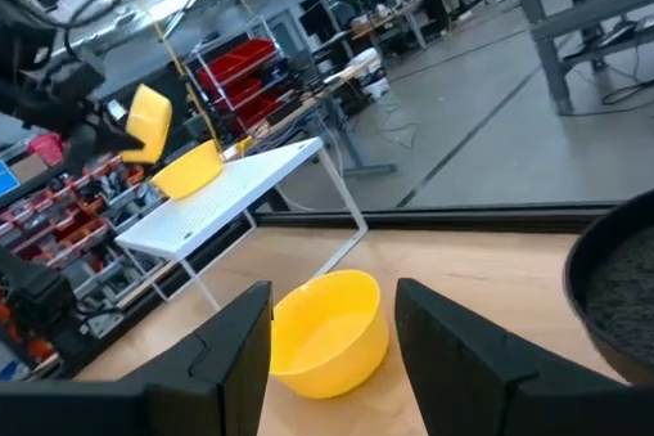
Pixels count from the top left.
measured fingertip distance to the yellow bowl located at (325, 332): 11.5in.
